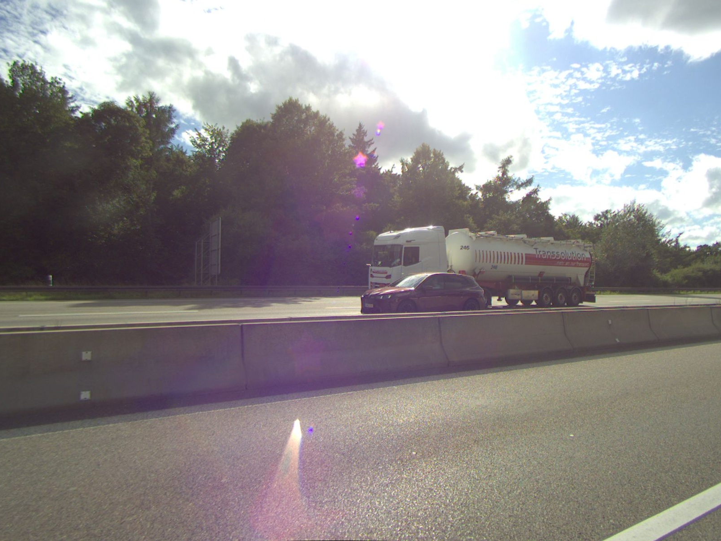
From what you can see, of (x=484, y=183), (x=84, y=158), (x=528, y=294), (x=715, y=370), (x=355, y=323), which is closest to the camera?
(x=355, y=323)

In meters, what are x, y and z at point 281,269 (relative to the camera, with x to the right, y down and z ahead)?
(-6.68, -0.06, 37.13)

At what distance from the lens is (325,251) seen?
129 feet

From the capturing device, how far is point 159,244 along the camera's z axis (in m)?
42.7

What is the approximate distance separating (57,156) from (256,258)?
18369 mm

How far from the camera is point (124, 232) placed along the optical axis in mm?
37793

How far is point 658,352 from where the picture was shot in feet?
30.5

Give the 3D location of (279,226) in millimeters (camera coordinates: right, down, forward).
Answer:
(-7597, -3926, 40911)

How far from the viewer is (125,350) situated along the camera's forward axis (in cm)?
510

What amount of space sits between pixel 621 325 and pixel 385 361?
7052mm

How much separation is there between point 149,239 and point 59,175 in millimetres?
10244

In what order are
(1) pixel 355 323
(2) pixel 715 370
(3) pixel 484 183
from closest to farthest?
(1) pixel 355 323, (2) pixel 715 370, (3) pixel 484 183

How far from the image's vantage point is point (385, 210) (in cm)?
5348

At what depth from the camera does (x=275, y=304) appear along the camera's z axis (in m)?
20.8

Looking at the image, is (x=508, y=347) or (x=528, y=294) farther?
(x=528, y=294)

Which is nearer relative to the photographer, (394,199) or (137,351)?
(137,351)

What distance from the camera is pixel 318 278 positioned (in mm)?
37927

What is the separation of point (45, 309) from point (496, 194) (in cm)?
5957

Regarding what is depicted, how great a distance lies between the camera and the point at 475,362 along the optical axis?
7626 millimetres

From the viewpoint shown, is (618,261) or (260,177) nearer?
(260,177)

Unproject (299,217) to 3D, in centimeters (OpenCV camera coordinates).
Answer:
(-585, -487, 4218)

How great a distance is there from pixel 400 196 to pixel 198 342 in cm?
4791

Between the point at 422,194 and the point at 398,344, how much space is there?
45.9 metres
